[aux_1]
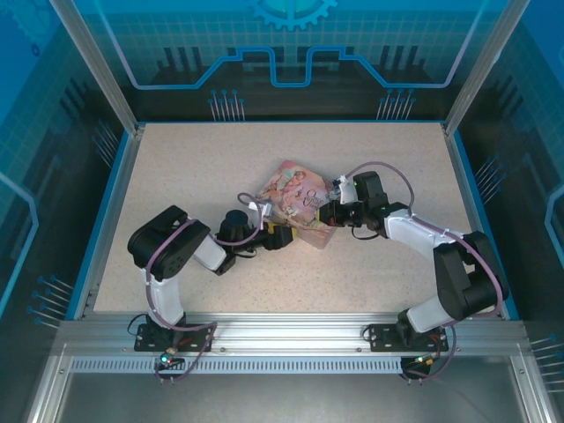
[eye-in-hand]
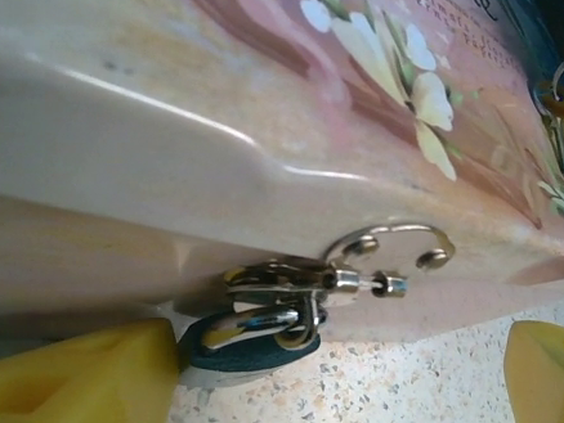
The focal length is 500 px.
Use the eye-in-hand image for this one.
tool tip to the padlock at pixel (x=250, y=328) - 1.9 cm.
